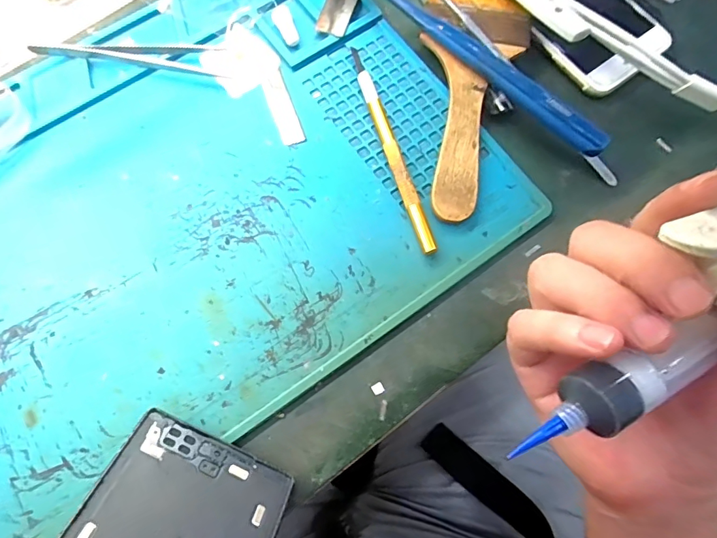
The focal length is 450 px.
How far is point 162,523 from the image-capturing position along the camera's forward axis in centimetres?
17.1

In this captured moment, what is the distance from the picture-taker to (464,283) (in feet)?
0.830

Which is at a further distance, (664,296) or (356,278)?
(356,278)

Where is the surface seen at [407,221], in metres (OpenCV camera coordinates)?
(0.026, -0.026, 0.256)

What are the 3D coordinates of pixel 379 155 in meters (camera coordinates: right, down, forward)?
(0.011, -0.065, 0.266)

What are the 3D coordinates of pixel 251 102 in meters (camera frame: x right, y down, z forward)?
(-0.065, -0.099, 0.266)

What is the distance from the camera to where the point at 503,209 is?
10.39 inches

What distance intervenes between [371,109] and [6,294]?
0.226m

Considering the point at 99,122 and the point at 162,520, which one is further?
the point at 99,122

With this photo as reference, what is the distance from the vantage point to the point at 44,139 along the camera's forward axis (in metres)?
0.244

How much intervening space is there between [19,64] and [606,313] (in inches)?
13.07

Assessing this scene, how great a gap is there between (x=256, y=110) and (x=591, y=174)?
19.7 cm

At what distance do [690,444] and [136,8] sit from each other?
36.8 centimetres

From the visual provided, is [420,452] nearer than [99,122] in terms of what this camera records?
No

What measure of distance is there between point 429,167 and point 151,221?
159 mm

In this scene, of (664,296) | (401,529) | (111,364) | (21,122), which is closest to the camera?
(664,296)

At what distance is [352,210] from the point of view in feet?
0.840

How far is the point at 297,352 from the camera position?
0.230 metres

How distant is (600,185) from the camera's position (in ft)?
0.909

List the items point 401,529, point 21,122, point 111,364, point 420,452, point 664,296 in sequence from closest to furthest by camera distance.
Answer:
point 664,296 → point 111,364 → point 21,122 → point 401,529 → point 420,452

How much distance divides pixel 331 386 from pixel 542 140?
189mm

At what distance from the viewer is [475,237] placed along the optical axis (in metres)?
0.259

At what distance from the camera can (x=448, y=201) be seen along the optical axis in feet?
0.836
